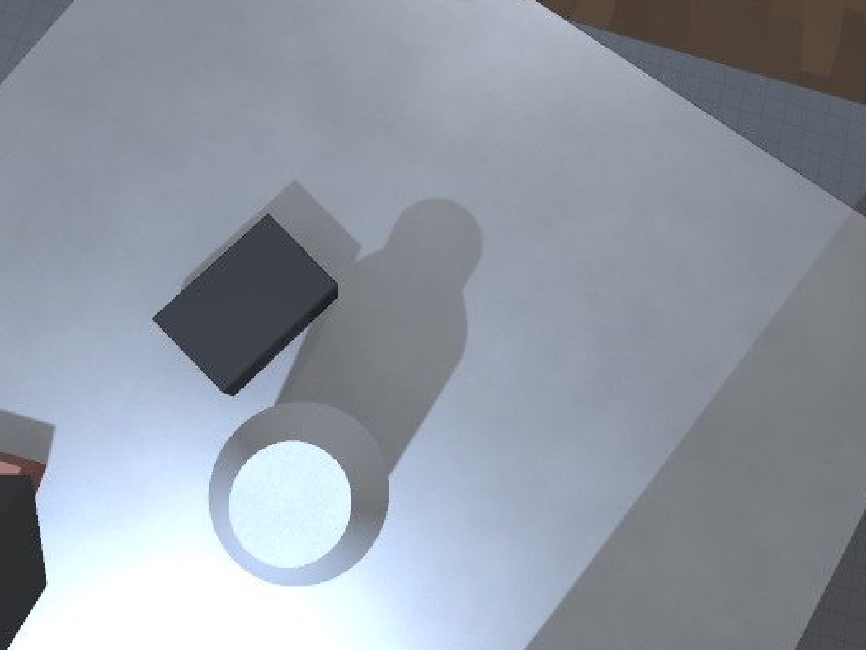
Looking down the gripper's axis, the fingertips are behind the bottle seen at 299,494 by 0.090 meters.
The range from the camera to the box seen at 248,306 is 0.328 meters.
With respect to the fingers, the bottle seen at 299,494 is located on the left.
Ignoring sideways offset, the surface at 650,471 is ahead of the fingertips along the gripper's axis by 0.224 meters.
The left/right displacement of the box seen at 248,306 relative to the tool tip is 0.068 meters to the left.
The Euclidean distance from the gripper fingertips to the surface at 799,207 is 0.336 meters.
